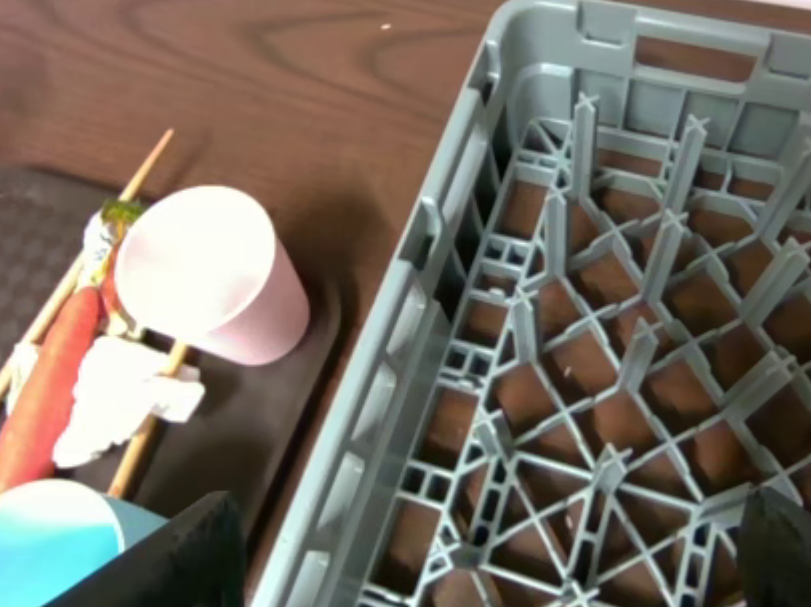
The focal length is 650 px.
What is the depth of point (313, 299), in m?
0.381
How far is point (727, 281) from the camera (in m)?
0.350
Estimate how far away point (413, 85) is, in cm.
44.1
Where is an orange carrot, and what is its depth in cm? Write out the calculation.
Pixel: (19, 461)
Edges: (18, 394), (69, 416)
Apparent span = sqrt((69 - 18)**2 + (416 - 394)**2) = 56 px
Physical span ~ 3.0 cm
Depth = focal length * physical span / apparent span = 650 * 3.0 / 56 = 34.8 cm
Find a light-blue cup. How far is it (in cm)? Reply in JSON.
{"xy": [51, 529], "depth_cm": 28.2}
